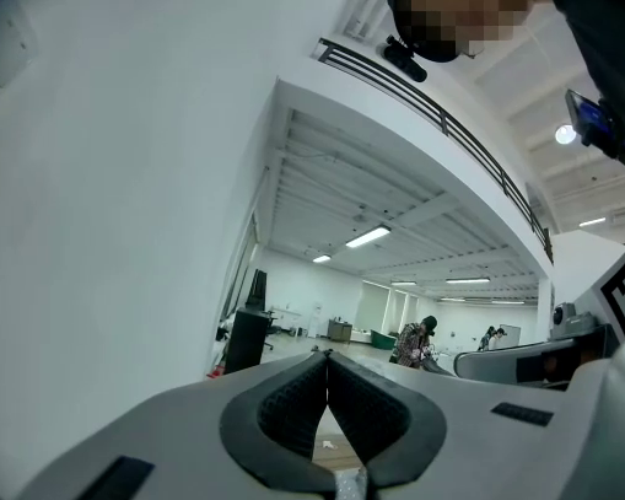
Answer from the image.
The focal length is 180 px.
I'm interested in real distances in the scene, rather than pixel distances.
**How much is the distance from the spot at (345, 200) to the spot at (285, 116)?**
Approx. 1.57 m

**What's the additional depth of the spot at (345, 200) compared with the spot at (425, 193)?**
Approx. 0.73 m

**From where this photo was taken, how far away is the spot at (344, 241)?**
Approx. 4.35 m

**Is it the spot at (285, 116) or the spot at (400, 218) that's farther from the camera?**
The spot at (400, 218)

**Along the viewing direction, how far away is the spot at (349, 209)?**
Approx. 2.90 m

